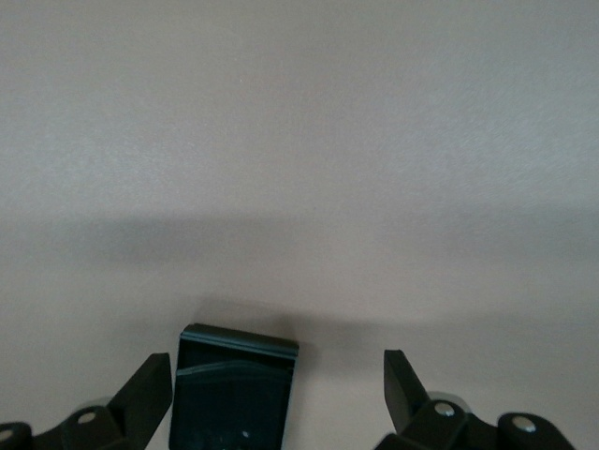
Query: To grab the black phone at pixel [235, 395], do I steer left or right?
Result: left
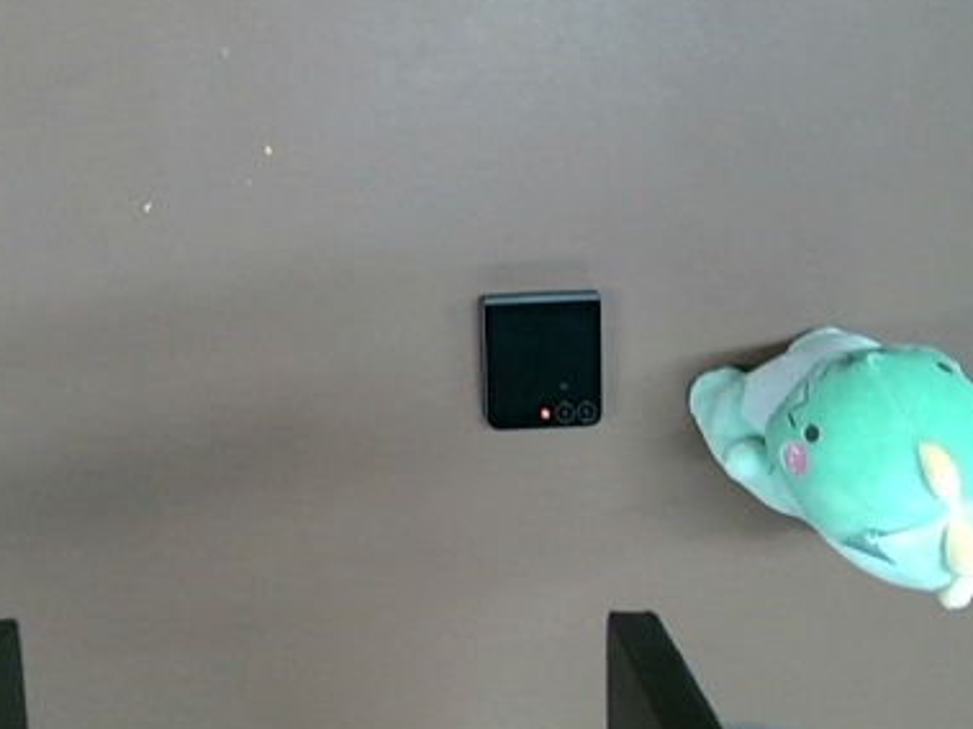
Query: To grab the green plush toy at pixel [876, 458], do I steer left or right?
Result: right
